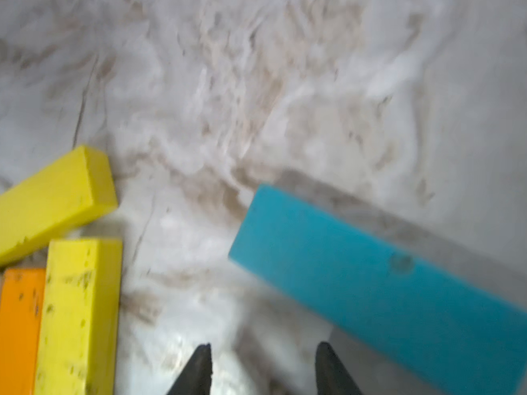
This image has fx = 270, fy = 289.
Would you mind estimating how wide the blue block located at x=459, y=335 is?
(a) 53mm
(b) 29mm
b
In terms of depth, which comes first from the camera: the yellow block located at x=65, y=195 or the blue block located at x=459, y=335?
(a) the yellow block
(b) the blue block
b
